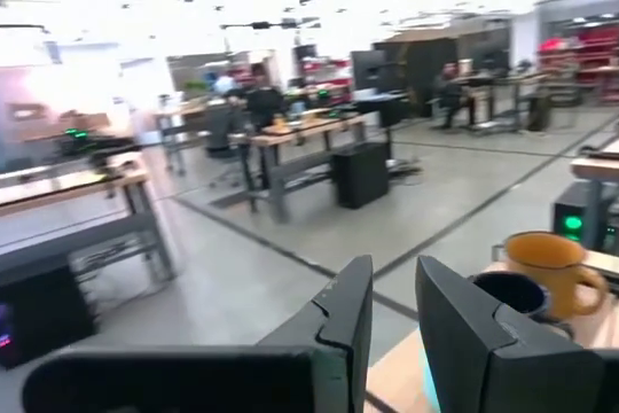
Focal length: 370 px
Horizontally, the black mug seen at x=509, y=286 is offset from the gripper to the right.
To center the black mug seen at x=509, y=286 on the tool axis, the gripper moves 17.8 centimeters to the right and 20.6 centimeters down.
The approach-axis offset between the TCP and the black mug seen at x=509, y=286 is 32.9 centimeters.
